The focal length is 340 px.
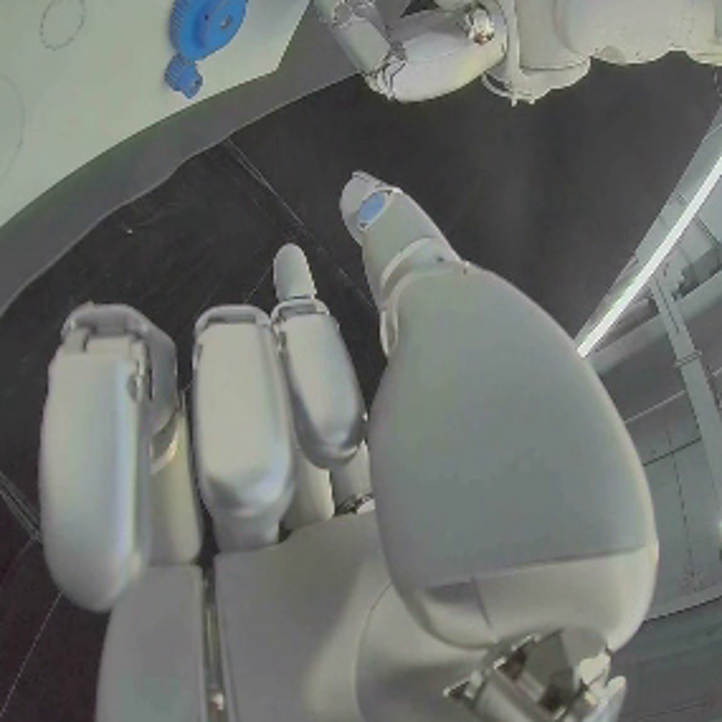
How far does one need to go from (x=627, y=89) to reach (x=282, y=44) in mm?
939

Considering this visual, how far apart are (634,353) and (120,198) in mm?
3448

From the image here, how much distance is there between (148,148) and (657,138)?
1.213 meters

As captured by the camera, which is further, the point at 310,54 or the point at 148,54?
the point at 310,54

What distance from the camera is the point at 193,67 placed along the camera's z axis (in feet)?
0.603

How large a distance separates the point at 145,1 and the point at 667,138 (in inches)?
48.50

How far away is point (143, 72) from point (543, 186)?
3.276ft

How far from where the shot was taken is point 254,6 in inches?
8.14

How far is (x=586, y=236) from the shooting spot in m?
0.913

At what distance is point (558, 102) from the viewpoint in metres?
0.706

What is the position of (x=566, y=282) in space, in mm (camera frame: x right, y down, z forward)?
(700, -202, 1022)

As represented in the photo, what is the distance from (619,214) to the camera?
844 millimetres

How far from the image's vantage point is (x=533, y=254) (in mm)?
981

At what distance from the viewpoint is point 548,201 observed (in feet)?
2.869

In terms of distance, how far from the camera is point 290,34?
0.288 meters

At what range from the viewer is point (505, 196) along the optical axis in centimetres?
87.9

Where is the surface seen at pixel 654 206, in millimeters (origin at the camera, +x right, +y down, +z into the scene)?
(949, -375, 797)

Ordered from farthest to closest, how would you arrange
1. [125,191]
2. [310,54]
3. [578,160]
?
[578,160] → [310,54] → [125,191]

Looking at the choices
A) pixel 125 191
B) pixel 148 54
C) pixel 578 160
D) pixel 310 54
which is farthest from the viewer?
pixel 578 160

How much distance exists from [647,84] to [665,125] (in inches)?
5.06

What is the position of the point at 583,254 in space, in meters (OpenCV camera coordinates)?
(0.733, -0.266, 0.950)

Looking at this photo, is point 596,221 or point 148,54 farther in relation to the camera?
point 596,221

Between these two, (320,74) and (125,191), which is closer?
(125,191)
